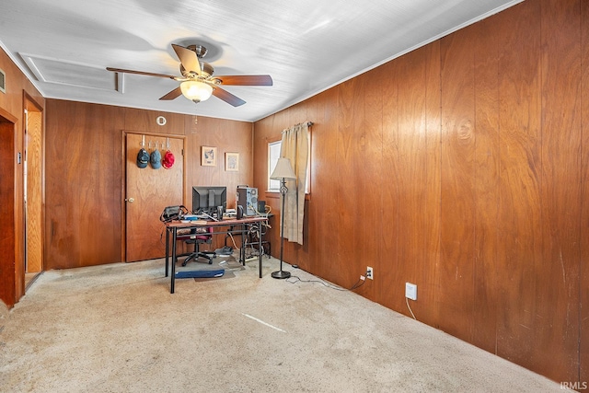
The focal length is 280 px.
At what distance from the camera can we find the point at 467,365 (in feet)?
6.08

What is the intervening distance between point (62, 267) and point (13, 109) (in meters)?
2.32

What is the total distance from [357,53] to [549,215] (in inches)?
76.9

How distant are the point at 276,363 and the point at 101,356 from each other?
4.05 ft

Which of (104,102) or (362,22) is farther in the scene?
(104,102)

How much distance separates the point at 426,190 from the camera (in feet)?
7.85

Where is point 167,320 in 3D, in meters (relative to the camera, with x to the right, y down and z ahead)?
(-1.13, 1.10, 2.47)

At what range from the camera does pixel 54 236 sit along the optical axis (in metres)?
3.97

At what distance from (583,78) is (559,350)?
161cm

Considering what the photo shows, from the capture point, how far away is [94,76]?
3.16 m

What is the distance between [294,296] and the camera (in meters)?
3.02

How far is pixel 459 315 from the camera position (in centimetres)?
217

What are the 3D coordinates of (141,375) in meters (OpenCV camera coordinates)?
(-0.97, 1.13, 1.76)

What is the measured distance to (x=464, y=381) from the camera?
1.71 meters

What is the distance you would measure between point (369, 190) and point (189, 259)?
289cm

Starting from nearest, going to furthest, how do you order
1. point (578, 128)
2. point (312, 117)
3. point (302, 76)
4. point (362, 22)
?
1. point (578, 128)
2. point (362, 22)
3. point (302, 76)
4. point (312, 117)

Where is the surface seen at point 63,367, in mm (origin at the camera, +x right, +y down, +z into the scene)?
(-1516, 1126, 1830)

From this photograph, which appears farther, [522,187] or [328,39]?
[328,39]

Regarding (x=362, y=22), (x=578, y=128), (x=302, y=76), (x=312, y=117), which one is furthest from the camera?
(x=312, y=117)

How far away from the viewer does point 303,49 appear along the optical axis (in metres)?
2.50

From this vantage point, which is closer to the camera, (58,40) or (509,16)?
(509,16)

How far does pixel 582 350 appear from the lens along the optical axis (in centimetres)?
160

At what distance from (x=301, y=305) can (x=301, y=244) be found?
45.9 inches
